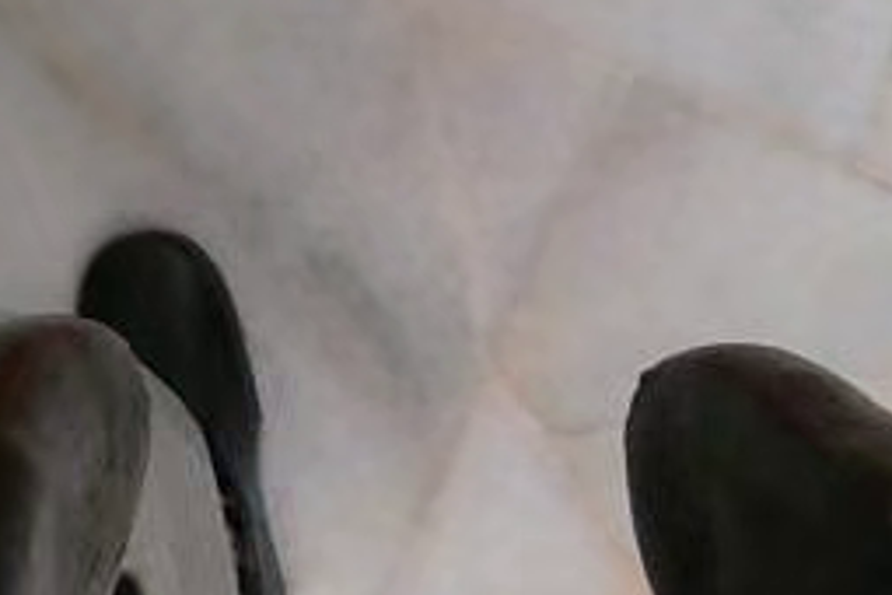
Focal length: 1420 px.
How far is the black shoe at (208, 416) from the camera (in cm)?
63.5
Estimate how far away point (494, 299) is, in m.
0.624
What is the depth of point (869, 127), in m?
0.615
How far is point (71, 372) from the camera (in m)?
0.091
